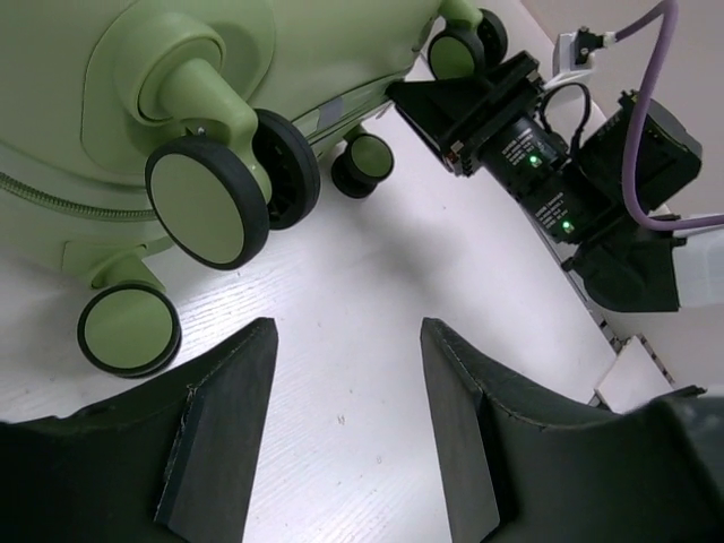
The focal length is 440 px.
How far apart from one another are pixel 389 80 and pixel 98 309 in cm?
27.6

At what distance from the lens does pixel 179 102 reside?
0.147 metres

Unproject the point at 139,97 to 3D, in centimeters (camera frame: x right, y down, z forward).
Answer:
(-7.3, -5.6, 14.5)

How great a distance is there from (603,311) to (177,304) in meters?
0.671

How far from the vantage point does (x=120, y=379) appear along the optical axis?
0.286 metres

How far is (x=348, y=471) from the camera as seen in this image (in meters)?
0.346

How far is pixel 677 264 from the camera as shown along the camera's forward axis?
0.328 metres

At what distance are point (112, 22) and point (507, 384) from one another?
0.149 m

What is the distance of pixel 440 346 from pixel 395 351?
0.321 meters

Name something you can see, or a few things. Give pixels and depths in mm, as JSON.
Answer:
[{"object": "green-and-black wheel", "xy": [209, 206], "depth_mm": 159}]

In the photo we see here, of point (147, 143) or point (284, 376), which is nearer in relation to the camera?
point (147, 143)

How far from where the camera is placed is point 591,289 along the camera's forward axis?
0.383m

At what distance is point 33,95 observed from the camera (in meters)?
0.146

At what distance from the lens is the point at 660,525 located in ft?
0.114

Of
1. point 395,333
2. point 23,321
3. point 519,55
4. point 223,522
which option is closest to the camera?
point 223,522

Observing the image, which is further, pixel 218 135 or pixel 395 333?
pixel 395 333

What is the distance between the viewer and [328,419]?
0.358m

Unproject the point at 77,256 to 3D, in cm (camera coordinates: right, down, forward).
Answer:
(-15.6, -0.7, 24.2)
